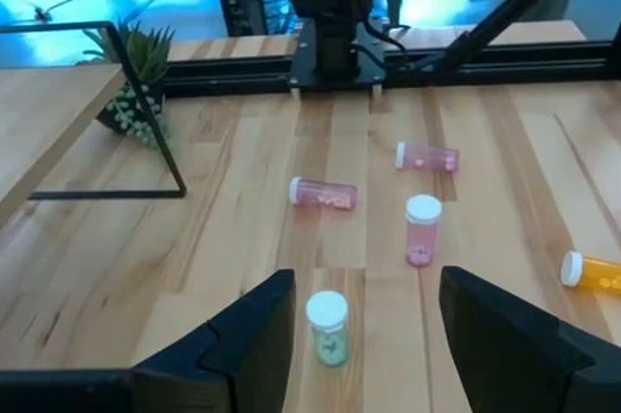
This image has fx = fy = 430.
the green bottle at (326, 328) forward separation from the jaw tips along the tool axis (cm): 12.6
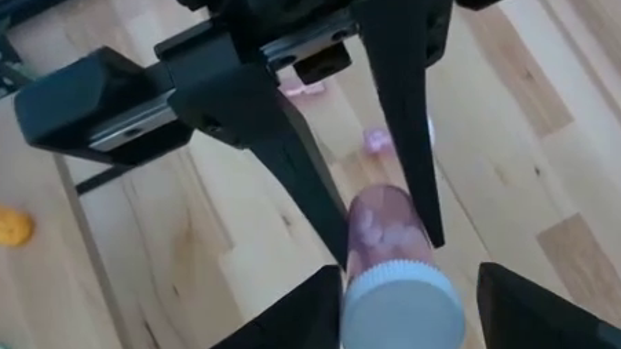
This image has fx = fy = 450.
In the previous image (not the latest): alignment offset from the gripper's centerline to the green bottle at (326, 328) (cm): 1.1 left, 10.1 down
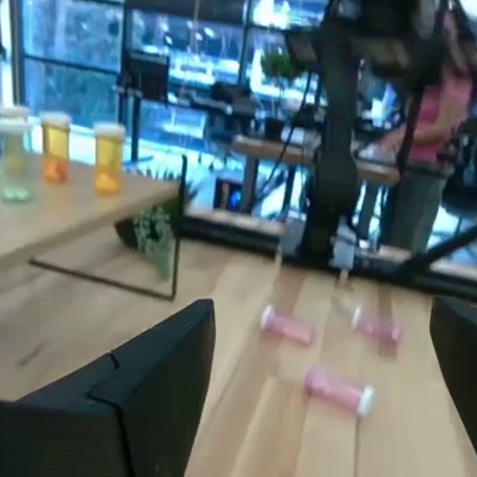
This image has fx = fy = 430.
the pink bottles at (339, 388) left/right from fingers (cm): 4.1 right
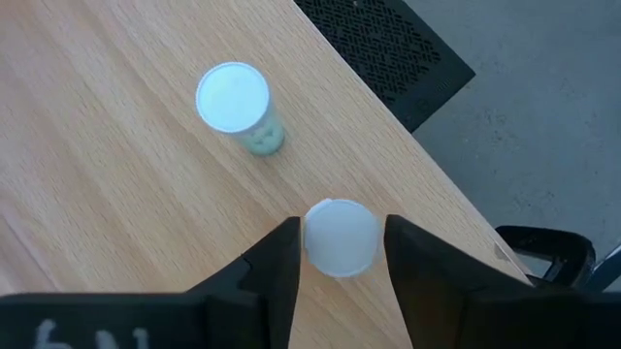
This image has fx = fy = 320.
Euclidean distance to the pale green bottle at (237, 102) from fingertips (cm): 5.8
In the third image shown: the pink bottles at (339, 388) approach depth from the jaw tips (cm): 23.3
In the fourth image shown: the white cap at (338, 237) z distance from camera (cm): 10.5
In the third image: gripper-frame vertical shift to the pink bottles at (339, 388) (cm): 20.9 down
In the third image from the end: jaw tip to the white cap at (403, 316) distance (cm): 2.2
